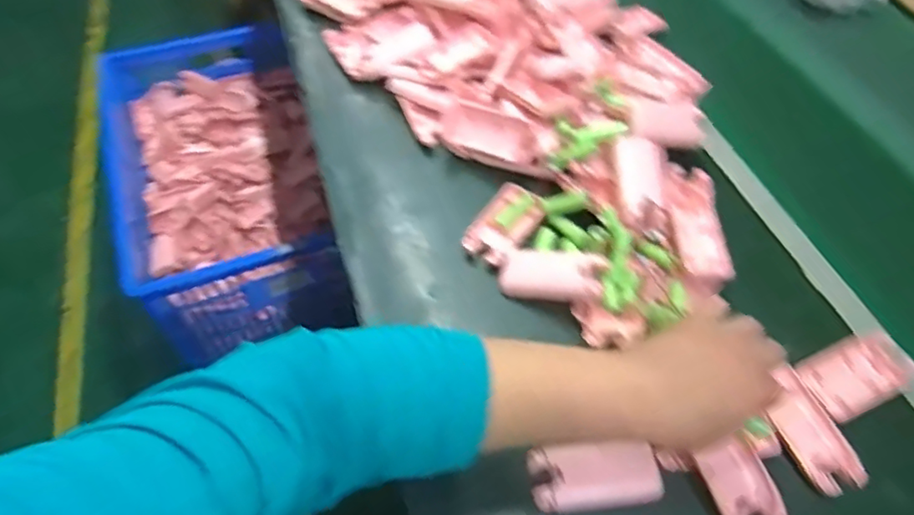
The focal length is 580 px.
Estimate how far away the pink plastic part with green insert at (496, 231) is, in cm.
56.6
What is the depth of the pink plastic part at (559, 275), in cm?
51.1
